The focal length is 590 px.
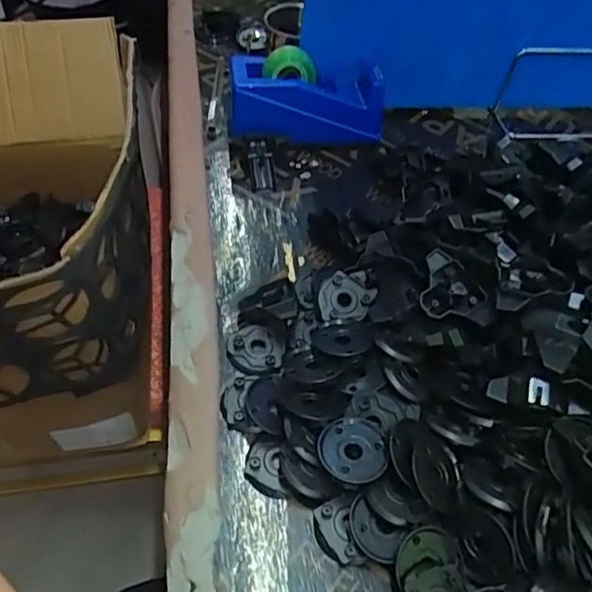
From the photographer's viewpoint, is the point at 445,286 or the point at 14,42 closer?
the point at 445,286

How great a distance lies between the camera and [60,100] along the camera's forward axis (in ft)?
2.905

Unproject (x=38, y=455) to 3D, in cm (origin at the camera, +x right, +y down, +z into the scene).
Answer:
(-28.1, 17.4, 64.6)

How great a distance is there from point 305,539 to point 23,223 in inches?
21.92

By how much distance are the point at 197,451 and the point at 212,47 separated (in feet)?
1.573

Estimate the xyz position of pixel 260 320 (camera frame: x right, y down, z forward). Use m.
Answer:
(-0.026, 0.018, 0.433)

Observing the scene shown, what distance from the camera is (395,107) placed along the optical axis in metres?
0.608

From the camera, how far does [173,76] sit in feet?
2.119

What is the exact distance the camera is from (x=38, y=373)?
50.5 centimetres

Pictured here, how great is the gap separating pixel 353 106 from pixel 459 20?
0.129 meters

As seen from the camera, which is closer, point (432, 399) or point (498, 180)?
point (432, 399)

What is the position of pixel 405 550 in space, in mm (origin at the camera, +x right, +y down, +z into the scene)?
(61, 142, 333)

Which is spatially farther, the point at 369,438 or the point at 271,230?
the point at 271,230

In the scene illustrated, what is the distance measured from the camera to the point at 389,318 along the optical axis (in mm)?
410

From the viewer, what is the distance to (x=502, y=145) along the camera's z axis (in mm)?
465

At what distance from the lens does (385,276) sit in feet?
1.432

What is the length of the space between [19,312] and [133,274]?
0.131 meters

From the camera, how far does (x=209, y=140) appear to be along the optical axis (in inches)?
22.58

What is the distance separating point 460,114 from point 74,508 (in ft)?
2.688

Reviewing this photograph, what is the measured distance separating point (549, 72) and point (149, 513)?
83.8cm

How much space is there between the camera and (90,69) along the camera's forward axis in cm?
81.2

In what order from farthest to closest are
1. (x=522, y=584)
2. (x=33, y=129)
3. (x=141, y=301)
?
1. (x=33, y=129)
2. (x=141, y=301)
3. (x=522, y=584)

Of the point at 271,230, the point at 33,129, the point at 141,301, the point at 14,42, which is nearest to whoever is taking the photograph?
the point at 271,230
